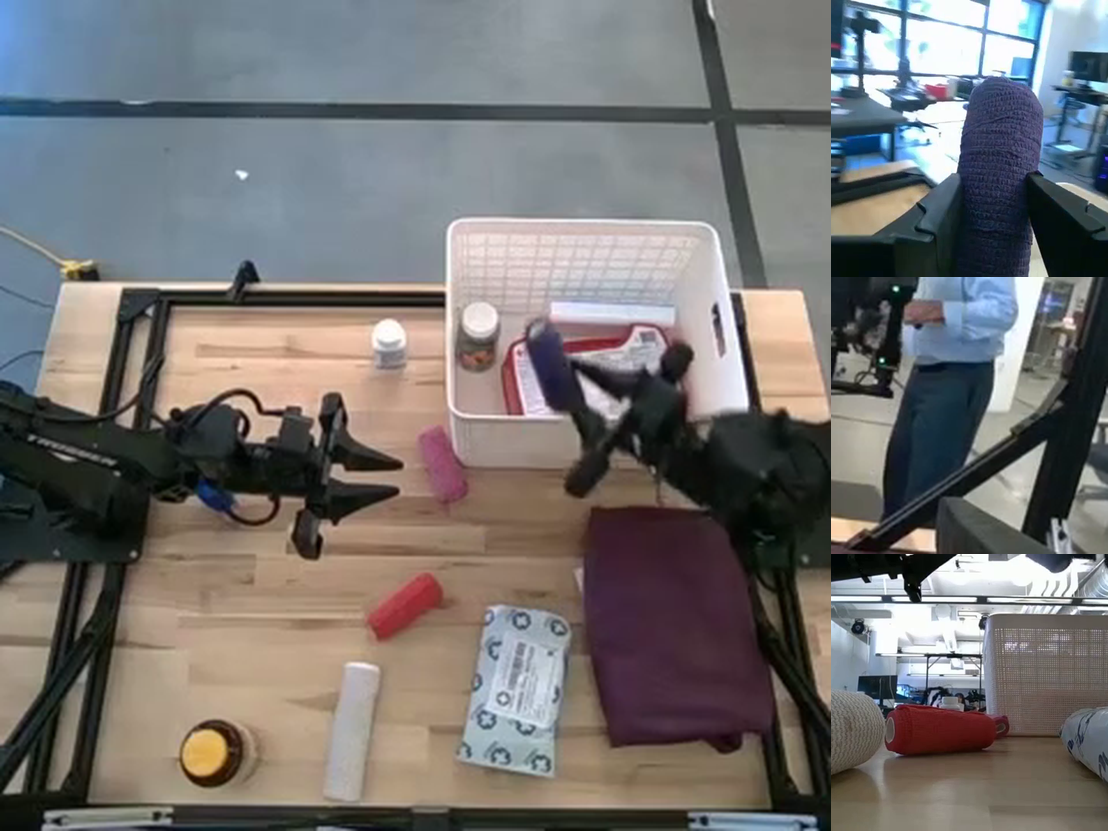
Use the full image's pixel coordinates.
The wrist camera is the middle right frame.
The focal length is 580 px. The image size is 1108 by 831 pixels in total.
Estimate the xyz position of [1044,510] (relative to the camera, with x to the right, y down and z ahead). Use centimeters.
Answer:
(7.9, 10.6, 68.7)

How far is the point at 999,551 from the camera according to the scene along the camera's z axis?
3.34 inches

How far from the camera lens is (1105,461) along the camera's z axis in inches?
161.59

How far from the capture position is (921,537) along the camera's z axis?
796 mm

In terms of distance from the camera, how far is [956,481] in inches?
25.40

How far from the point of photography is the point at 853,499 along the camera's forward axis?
3.01 metres

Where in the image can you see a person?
[953,297]

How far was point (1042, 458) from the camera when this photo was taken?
2.247 ft

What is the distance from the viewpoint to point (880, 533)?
2.089 ft

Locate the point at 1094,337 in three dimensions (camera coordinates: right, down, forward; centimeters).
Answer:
(12.4, -8.2, 65.3)

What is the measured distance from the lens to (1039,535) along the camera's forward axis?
2.277ft
